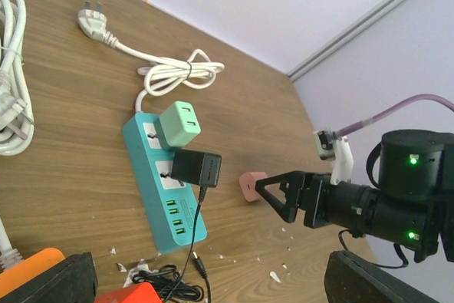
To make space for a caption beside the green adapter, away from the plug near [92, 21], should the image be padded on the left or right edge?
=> right
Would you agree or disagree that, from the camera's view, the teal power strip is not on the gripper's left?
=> disagree
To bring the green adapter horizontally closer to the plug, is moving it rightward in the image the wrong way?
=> yes
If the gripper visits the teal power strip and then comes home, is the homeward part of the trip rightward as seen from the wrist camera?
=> yes
